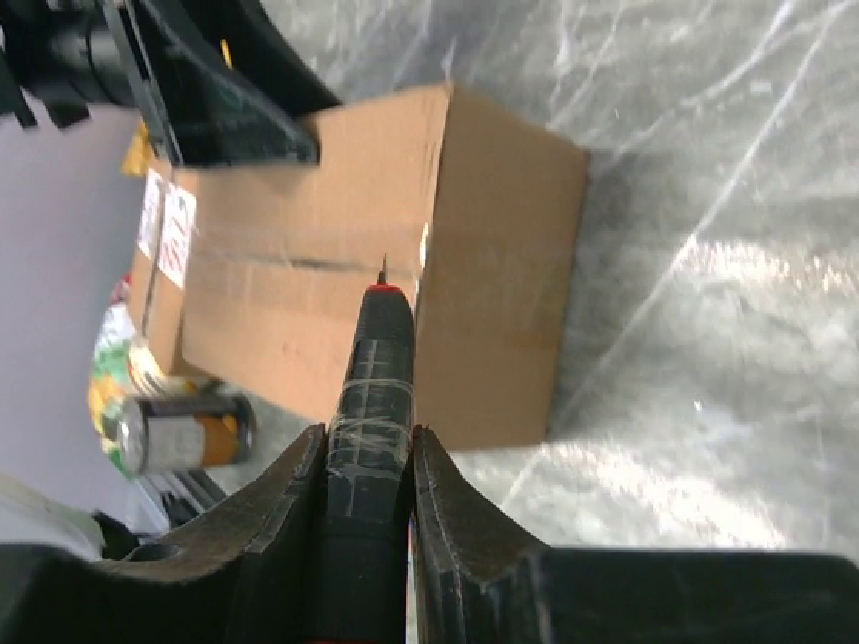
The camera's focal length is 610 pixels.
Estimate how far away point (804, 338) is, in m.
0.237
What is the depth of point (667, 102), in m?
0.281
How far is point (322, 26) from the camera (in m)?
0.514
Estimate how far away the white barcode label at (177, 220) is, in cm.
51.1
